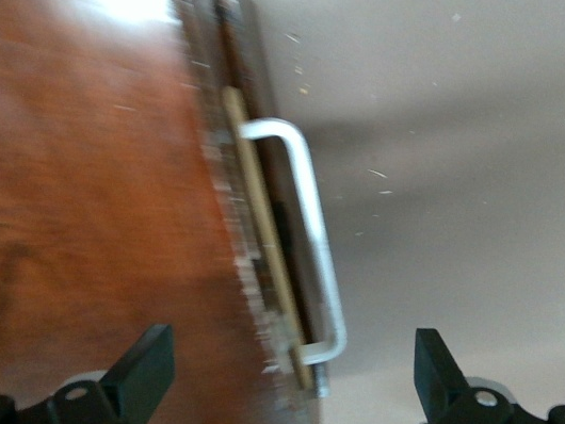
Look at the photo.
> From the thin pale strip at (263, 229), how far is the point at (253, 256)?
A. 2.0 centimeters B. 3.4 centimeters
A
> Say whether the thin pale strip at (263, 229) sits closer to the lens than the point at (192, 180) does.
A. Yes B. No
B
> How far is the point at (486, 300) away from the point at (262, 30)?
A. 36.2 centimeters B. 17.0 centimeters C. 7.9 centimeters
A
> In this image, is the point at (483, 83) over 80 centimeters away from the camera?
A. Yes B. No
B
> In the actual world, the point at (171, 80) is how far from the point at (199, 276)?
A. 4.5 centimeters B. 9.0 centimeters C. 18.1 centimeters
B
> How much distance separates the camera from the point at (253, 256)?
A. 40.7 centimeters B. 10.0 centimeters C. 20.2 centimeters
C
